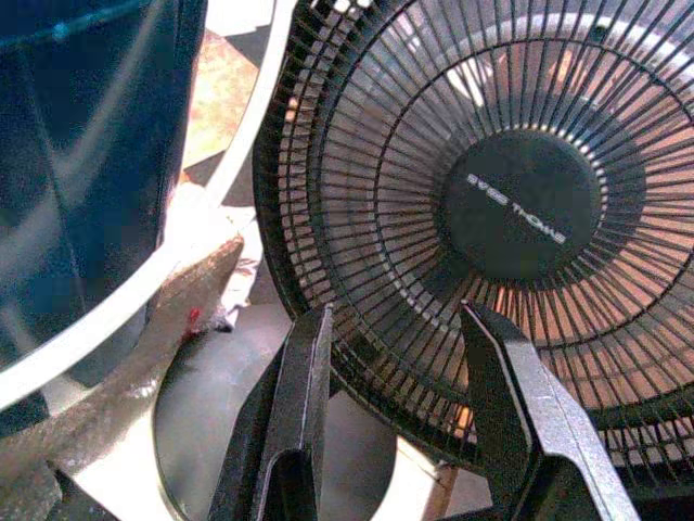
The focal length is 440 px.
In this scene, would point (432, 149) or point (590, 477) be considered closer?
point (590, 477)

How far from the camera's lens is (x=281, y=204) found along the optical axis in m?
0.311

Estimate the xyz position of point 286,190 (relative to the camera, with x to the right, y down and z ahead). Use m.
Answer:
(-0.041, -0.046, 0.307)

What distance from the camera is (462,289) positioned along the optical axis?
10.99 inches

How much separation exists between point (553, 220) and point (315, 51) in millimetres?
168

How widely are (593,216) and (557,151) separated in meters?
0.038

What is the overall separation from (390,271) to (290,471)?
0.235 m

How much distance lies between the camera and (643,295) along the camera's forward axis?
0.229 m

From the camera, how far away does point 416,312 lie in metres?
0.299

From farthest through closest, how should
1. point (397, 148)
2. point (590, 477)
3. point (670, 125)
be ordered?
point (397, 148), point (670, 125), point (590, 477)

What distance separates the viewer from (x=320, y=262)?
31.7cm

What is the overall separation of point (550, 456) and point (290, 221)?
264 millimetres

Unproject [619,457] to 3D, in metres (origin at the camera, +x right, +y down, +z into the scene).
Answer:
(0.149, 0.109, 0.240)

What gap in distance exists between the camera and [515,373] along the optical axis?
3.17 inches

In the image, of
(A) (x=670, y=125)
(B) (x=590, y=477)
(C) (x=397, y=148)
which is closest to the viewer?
(B) (x=590, y=477)

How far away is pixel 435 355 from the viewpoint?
29.8 cm

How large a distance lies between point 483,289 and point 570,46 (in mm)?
138

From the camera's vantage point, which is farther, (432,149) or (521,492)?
(432,149)

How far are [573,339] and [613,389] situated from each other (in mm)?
34

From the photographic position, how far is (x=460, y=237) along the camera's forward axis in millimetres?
266

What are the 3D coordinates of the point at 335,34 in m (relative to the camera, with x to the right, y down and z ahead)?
(-0.006, -0.129, 0.255)

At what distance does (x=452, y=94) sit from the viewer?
244 millimetres

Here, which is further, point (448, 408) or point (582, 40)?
point (448, 408)
